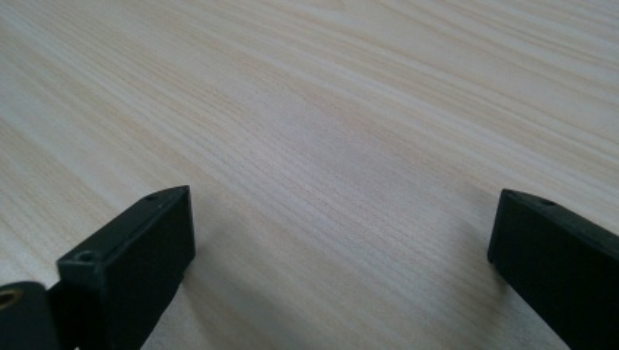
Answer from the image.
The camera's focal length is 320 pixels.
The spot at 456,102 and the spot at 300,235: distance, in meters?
0.084
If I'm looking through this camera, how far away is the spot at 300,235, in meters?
0.106
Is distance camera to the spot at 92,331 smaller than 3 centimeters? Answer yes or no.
No.
